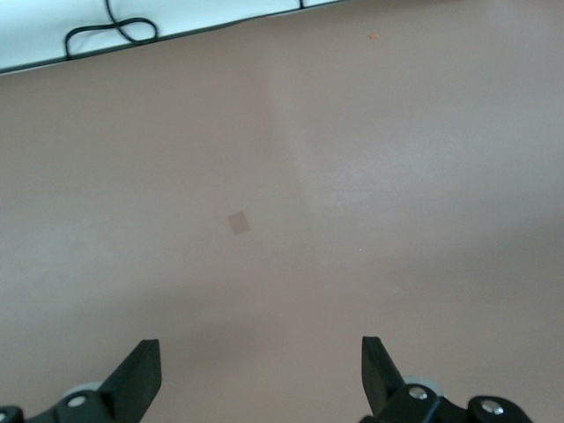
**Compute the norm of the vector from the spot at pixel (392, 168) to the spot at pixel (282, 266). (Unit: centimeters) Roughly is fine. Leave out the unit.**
21

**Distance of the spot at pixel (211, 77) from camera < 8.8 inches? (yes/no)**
no

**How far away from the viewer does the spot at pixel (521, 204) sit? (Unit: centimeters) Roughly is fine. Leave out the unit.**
51

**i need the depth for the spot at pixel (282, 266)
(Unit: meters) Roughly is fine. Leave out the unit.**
0.49

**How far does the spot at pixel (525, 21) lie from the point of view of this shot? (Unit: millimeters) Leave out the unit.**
514

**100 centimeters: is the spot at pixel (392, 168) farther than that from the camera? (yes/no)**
no

